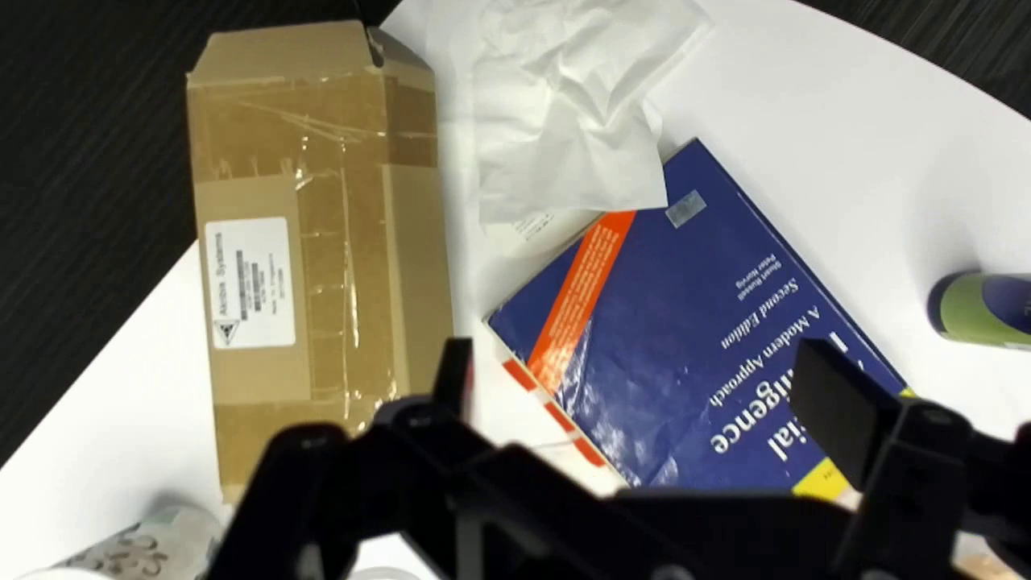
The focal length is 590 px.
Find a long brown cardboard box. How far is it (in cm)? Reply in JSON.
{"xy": [312, 105], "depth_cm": 34.0}
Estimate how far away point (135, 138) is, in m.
1.106
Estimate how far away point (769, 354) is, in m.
0.385
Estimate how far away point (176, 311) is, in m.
0.384
